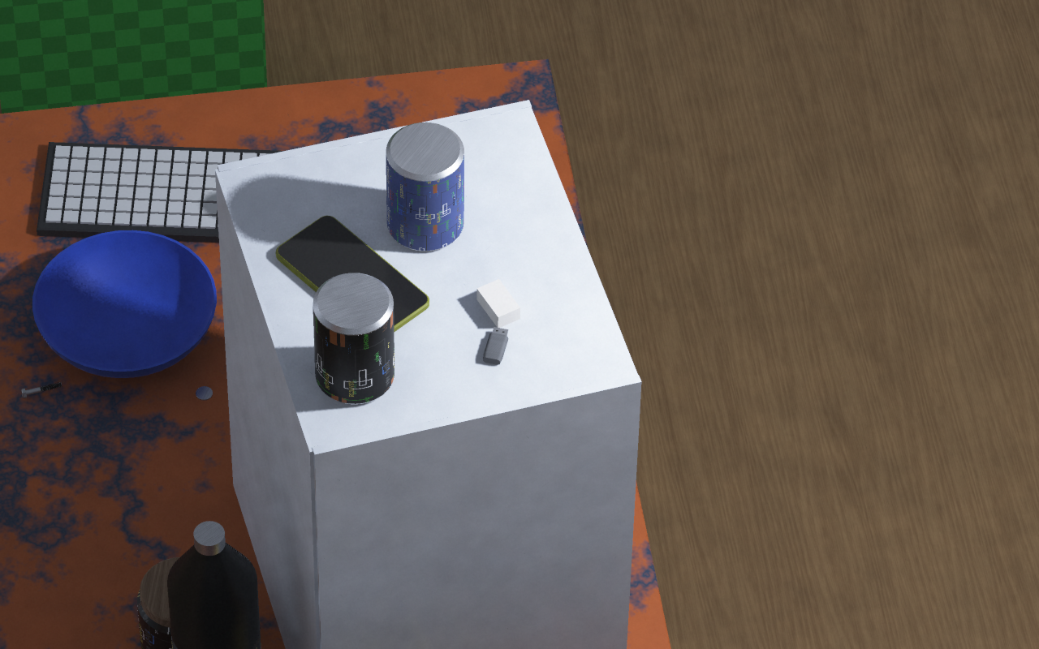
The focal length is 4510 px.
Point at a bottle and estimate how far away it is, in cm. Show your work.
Location: (213, 595)
Edges: (167, 588), (256, 583)
Size in pixels = √((256 − 167)² + (588 − 583)²) = 89 px
Actual size ≈ 8.7 cm
Distance from the camera = focal length × actual size / size in pixels = 4510 × 8.7 / 89 = 440.9 cm
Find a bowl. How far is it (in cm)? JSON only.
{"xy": [124, 303], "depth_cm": 491.9}
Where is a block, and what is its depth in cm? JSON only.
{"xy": [498, 303], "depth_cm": 425.4}
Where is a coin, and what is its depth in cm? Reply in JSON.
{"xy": [204, 393], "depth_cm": 484.4}
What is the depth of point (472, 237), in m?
4.33
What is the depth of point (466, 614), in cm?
442.3
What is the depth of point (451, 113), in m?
5.11
